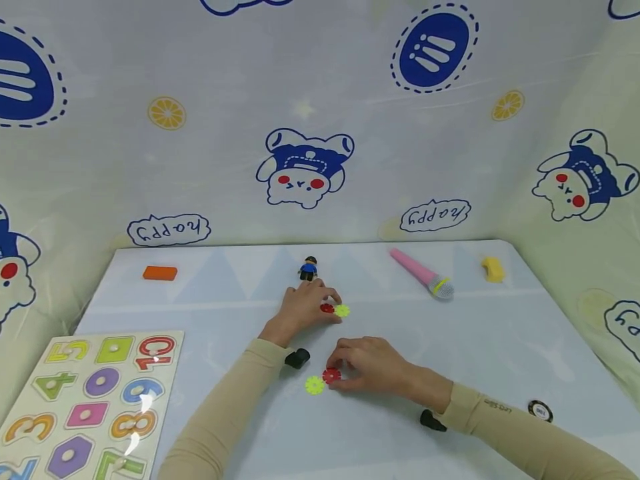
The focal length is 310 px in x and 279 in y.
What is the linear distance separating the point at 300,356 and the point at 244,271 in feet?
0.865

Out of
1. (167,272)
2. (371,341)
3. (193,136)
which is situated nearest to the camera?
(371,341)

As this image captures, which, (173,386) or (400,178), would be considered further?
(400,178)

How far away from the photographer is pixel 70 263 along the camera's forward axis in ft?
2.034

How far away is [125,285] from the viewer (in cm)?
65.6

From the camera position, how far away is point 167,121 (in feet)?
1.820

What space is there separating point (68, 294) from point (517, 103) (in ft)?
3.135

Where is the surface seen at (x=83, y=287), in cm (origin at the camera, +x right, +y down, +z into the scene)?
(-48.3, 10.8, 65.4)

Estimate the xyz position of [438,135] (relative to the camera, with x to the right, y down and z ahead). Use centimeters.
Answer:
(23.9, -23.3, 62.2)

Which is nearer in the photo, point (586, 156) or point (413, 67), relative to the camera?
point (413, 67)

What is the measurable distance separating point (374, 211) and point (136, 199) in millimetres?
514

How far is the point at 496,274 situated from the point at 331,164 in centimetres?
48.1

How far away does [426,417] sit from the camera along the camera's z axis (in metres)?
0.480

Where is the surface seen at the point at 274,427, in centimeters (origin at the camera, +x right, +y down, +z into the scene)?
(-7.1, 33.1, 49.8)

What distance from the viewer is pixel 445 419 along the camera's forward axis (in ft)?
1.419

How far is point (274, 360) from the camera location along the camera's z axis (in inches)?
18.97

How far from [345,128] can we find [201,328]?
50.6 cm

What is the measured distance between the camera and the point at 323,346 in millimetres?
585

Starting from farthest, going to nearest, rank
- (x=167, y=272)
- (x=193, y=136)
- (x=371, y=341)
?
(x=167, y=272) → (x=193, y=136) → (x=371, y=341)

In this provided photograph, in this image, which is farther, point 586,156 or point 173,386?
point 586,156

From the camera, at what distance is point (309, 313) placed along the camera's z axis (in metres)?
0.553

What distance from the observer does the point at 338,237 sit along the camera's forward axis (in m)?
0.799

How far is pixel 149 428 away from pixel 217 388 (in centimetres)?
15.6
